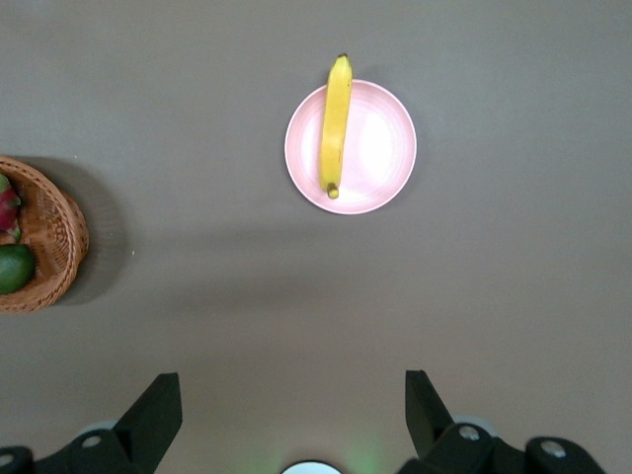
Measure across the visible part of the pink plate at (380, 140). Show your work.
Real size ~ 19.6 cm
Edges: (285, 147), (416, 147)
Size in pixels = 416 - 285 = 131 px
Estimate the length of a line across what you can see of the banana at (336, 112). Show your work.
Real size ~ 19.6 cm
Edges: (328, 195), (342, 55)
Size in pixels = sqrt((342 - 328)**2 + (195 - 55)**2) = 141 px
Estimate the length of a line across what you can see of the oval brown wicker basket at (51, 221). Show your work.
Real size ~ 20.2 cm
Edges: (44, 177), (44, 306)
Size in pixels = 306 - 177 = 129 px
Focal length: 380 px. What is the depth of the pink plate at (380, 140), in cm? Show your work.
Depth = focal length * real size / size in pixels = 380 * 19.6 / 131 = 56.9 cm
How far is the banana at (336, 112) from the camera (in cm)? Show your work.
Depth = focal length * real size / size in pixels = 380 * 19.6 / 141 = 52.8 cm
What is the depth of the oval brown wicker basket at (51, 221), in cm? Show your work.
Depth = focal length * real size / size in pixels = 380 * 20.2 / 129 = 59.5 cm
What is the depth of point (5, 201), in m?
0.55
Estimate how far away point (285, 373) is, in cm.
67.0
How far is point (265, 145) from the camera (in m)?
0.60
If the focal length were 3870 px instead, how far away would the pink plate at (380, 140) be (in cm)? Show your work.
Depth = focal length * real size / size in pixels = 3870 * 19.6 / 131 = 579.0 cm
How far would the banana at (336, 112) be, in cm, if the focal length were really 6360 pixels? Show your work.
Depth = focal length * real size / size in pixels = 6360 * 19.6 / 141 = 884.1 cm
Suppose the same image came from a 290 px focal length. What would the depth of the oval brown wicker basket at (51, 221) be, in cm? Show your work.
Depth = focal length * real size / size in pixels = 290 * 20.2 / 129 = 45.4 cm
